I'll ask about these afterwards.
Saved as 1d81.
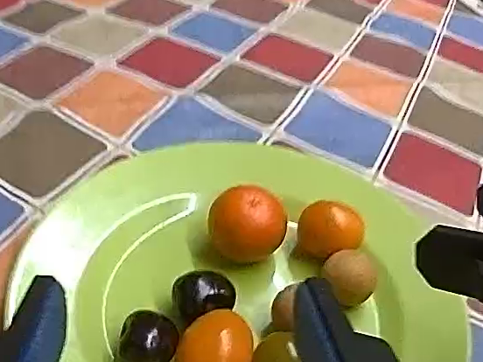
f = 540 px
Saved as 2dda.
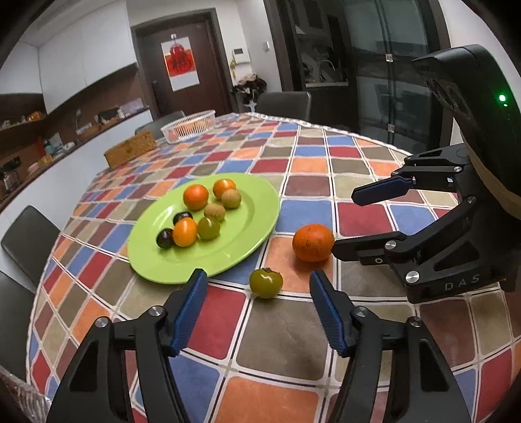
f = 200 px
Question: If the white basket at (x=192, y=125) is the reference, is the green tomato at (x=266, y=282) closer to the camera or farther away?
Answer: closer

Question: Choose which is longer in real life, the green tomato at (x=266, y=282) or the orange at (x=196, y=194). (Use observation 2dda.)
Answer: orange

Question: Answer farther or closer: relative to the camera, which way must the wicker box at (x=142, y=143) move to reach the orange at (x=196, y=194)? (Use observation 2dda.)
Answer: closer

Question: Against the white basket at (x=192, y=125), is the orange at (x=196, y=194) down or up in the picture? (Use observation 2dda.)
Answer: down

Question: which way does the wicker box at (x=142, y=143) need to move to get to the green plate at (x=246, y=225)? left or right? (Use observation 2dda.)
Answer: right

